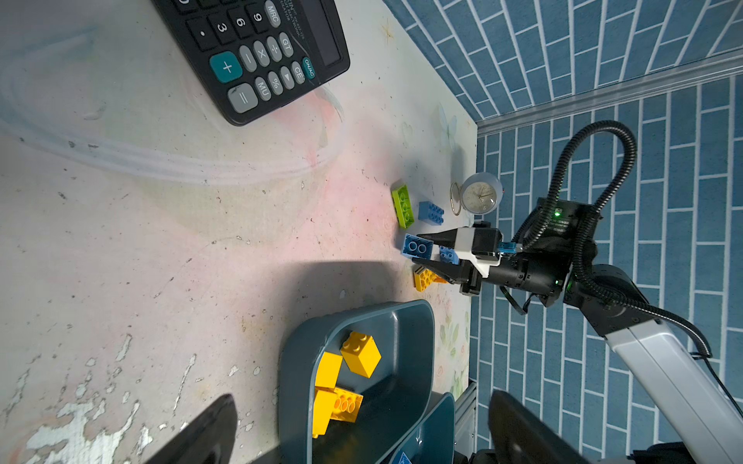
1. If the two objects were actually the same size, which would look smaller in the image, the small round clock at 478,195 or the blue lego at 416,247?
The small round clock
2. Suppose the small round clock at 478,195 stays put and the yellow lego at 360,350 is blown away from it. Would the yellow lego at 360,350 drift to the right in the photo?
No
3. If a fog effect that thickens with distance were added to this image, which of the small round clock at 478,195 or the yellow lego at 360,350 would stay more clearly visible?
The yellow lego
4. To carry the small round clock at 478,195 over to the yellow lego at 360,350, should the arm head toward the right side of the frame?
No
